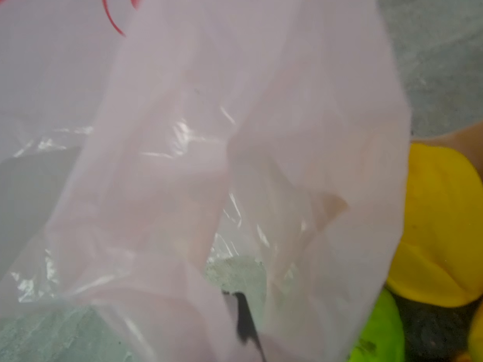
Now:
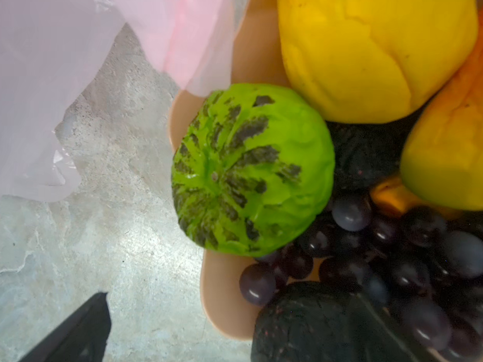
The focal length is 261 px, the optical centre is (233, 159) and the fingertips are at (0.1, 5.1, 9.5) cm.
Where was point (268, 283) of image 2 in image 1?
out of view
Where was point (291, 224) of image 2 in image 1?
out of view
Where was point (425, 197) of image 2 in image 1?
out of view
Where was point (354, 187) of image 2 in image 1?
[430, 356]
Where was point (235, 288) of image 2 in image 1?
out of view
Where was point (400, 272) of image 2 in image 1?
out of view
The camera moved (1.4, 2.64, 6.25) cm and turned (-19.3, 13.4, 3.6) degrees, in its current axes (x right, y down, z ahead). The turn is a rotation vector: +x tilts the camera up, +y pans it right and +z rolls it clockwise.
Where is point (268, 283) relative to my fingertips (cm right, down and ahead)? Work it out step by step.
Match in image 1: out of view, so can't triangulate
Estimated depth ~ 12.9 cm
Right of the camera ~ 1.8 cm
Down from the camera ~ 5.7 cm
Offset = (right, down, depth) - fingertips = (1.8, 5.7, 12.9) - (0.1, 5.1, 9.5) = (1.7, 0.6, 3.4) cm
Between the fingers? no
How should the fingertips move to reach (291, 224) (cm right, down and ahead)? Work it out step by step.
Match in image 1: out of view, so can't triangulate
Estimated depth ~ 9.1 cm
Right of the camera ~ 2.0 cm
Down from the camera ~ 2.1 cm
Offset = (right, down, depth) - fingertips = (2.0, 2.1, 9.1) - (0.1, 5.1, 9.5) = (1.9, -3.0, -0.4) cm
Between the fingers? no
